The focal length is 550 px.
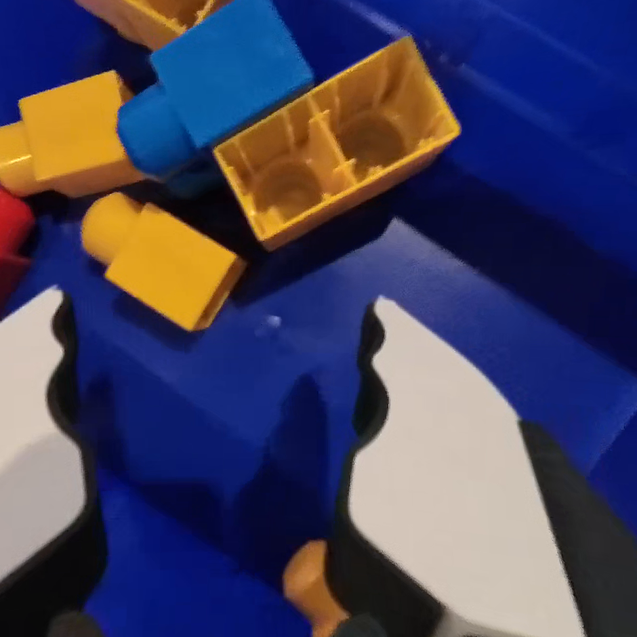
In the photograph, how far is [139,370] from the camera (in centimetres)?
22.0

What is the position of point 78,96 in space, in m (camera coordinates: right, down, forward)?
(-0.087, -0.079, 0.186)

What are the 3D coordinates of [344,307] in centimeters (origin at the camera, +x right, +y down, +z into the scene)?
(0.7, -0.4, 22.3)

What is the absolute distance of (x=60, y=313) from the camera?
10.9 cm

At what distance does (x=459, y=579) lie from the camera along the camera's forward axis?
69 mm

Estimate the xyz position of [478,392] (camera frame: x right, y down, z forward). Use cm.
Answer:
(2.6, 1.3, 10.1)

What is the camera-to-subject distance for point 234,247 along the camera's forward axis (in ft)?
0.72

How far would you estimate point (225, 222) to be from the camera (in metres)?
0.22

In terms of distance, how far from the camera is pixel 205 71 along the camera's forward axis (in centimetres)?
15.6

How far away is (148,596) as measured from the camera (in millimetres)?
175

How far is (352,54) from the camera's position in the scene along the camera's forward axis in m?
0.19

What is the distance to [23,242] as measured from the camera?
0.22 metres
